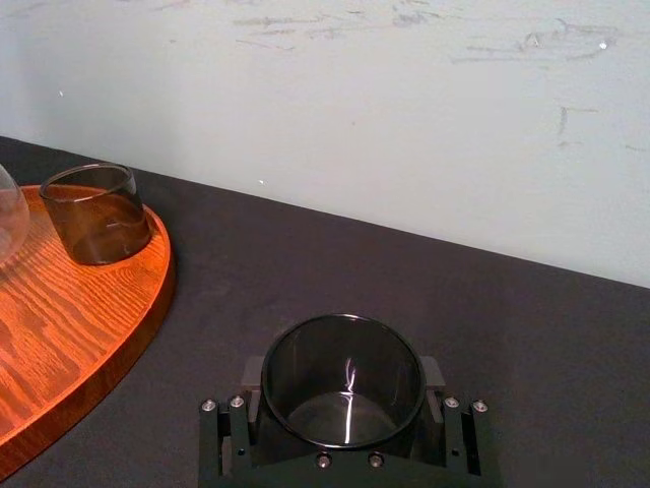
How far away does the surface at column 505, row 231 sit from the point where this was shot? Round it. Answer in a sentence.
In this image, the depth of the surface at column 505, row 231 is roughly 0.33 m.
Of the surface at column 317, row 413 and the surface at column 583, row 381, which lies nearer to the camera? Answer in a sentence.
Checking the surface at column 317, row 413 against the surface at column 583, row 381, the one with less depth is the surface at column 317, row 413.
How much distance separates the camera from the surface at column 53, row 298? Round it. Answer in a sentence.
The surface at column 53, row 298 lies at roughly 0.29 m from the camera.
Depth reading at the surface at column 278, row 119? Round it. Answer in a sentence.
The depth of the surface at column 278, row 119 is 0.37 m.
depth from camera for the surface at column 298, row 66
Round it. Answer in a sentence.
The estimated depth of the surface at column 298, row 66 from the camera is 0.34 m.
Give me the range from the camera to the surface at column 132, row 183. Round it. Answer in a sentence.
From the lens, the surface at column 132, row 183 is about 0.32 m away.
